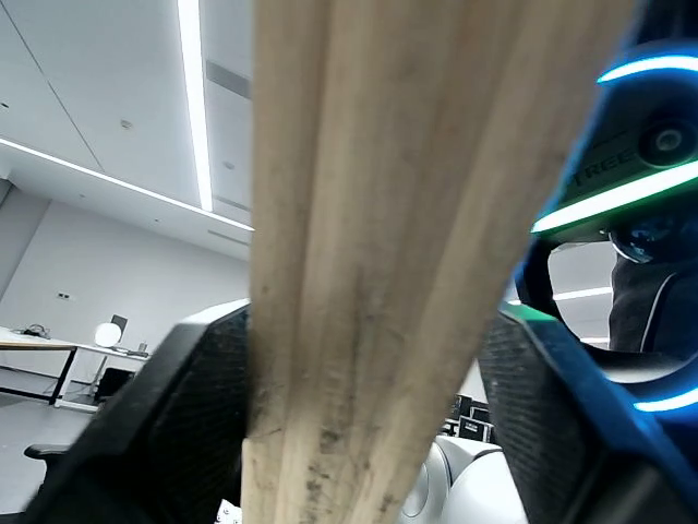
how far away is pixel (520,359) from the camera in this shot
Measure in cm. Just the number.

7.0

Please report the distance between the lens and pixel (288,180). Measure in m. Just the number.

0.062

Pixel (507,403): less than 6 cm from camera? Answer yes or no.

No.

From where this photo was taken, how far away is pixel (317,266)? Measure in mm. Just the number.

62

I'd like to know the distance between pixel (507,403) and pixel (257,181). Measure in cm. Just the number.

7.3

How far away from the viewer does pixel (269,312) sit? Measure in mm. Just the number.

66

